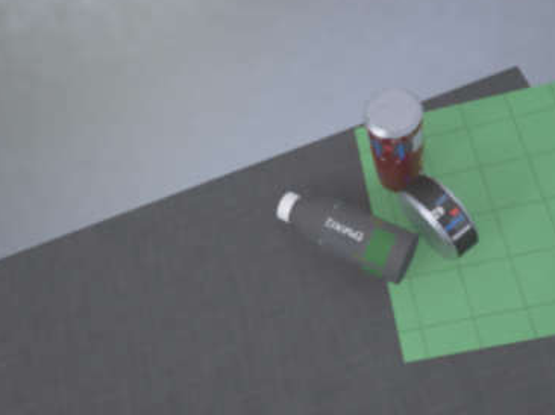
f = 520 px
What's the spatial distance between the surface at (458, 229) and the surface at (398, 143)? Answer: 3.7 in
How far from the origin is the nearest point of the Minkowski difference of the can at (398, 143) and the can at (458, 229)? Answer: 0.3 in
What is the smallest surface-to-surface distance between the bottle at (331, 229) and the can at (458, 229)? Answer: 0.2 in
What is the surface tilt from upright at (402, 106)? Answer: 90°
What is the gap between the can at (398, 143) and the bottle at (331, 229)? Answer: 1.6 in
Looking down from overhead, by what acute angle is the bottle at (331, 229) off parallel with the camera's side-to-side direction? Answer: 30°
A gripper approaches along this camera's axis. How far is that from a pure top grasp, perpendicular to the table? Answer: 27°
